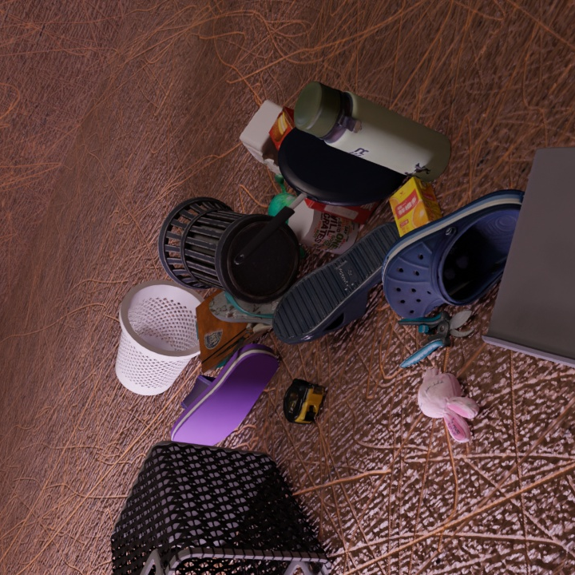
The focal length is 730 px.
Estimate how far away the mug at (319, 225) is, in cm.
120.8
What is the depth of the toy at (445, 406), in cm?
92.4
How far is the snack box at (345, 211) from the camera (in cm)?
121.5
